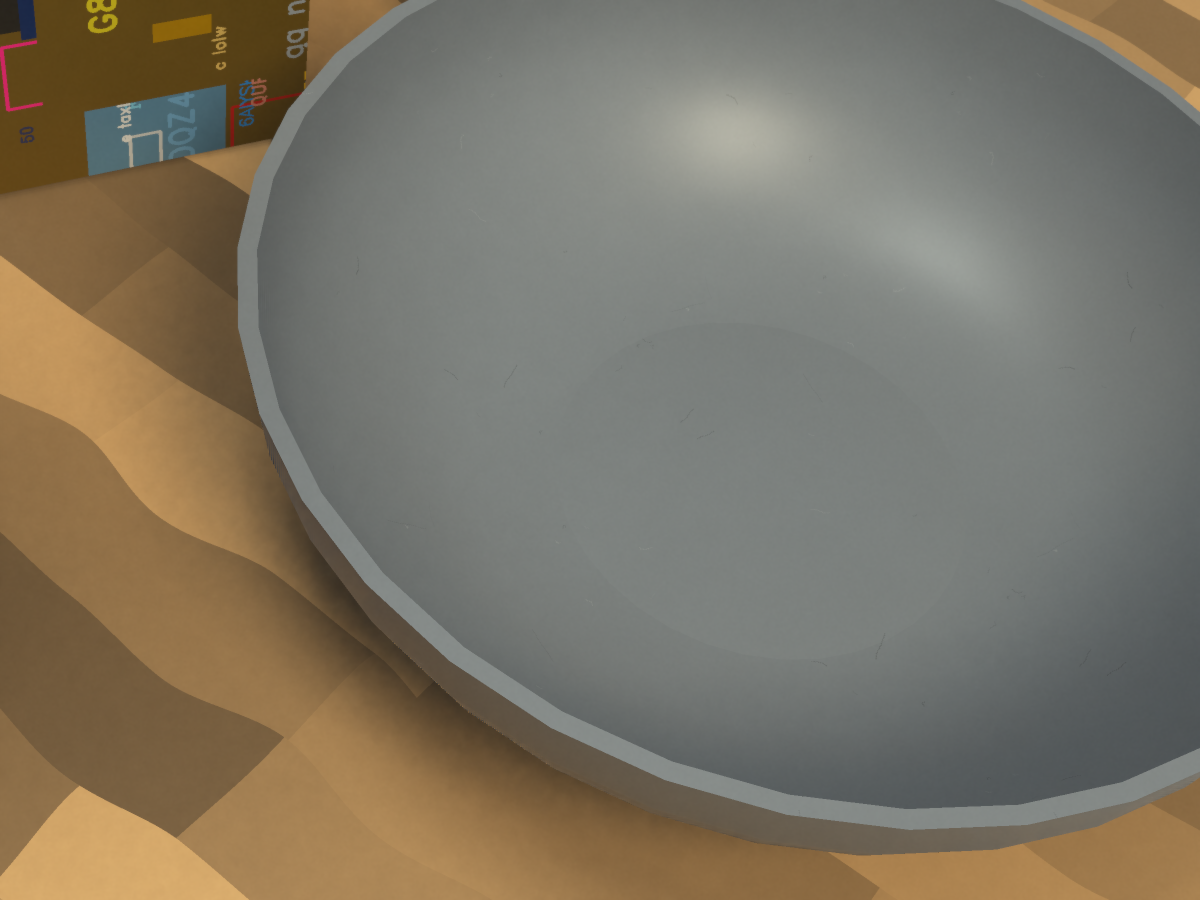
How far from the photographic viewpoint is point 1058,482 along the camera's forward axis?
35.3 centimetres

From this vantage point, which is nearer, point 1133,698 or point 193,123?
point 1133,698

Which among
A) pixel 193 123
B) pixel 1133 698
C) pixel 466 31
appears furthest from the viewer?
pixel 193 123

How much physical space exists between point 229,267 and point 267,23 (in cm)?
4.6

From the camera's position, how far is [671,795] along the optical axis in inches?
9.96

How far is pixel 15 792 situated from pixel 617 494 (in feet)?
0.37

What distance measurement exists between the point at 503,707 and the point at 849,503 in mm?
110

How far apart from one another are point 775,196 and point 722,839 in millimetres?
136

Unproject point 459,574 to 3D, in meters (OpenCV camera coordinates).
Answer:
(-0.023, 0.020, 0.314)

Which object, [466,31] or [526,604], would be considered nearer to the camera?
[526,604]

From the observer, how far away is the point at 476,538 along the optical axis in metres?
0.32

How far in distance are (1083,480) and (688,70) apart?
110mm

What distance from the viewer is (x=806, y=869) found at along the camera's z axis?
304 mm

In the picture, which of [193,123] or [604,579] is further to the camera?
[193,123]

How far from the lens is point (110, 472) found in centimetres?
32.9

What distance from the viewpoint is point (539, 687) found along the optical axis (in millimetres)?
299

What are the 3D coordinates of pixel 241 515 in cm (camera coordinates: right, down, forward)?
(-6.2, 1.1, 32.8)

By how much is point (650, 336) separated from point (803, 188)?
0.153 feet

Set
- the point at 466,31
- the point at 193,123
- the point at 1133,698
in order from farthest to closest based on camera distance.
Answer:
the point at 193,123, the point at 466,31, the point at 1133,698

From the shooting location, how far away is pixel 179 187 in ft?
1.23

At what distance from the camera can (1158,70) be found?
0.45 metres

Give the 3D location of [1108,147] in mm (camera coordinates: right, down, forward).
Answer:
(97, -58, 364)

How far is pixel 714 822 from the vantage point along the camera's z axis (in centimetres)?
25.8
